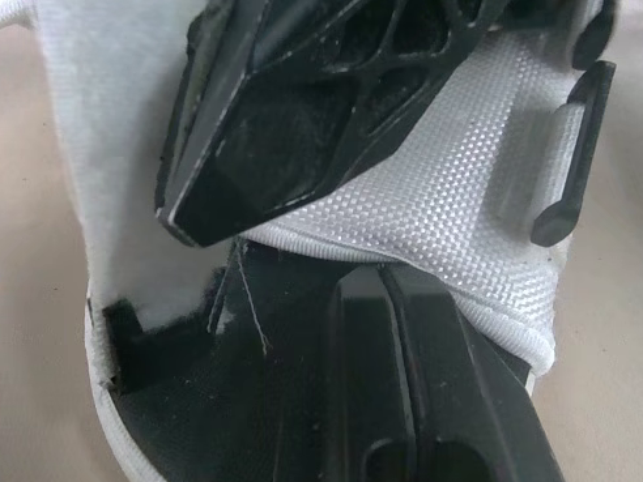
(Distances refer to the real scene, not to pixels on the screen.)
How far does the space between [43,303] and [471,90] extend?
113 millimetres

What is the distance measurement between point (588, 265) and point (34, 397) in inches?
5.56

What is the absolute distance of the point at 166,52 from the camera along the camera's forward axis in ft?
0.202

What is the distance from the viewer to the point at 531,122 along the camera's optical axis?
107mm

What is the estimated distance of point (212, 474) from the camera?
0.284ft

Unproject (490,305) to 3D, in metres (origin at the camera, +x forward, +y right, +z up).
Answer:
(0.089, 0.030, -0.011)

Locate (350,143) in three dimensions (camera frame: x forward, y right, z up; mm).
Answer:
(69, 4, 13)

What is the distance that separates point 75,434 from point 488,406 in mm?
84

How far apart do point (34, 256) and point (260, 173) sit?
10.2 cm

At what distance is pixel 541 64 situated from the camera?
0.111m

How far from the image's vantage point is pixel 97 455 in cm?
9.8

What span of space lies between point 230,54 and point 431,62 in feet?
0.090

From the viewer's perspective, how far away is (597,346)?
0.120 meters

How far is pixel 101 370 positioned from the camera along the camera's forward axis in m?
0.087

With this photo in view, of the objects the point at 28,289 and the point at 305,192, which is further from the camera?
the point at 28,289

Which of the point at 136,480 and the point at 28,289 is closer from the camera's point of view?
the point at 136,480

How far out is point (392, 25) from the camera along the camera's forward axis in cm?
6.3

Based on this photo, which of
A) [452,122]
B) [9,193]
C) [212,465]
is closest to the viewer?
[212,465]

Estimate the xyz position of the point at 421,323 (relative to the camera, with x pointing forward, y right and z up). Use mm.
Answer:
(66, 13, -11)

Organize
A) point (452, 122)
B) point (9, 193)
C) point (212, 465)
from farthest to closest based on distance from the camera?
point (9, 193)
point (452, 122)
point (212, 465)

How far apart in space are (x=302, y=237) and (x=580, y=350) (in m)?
0.074

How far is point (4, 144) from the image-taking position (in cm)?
17.3
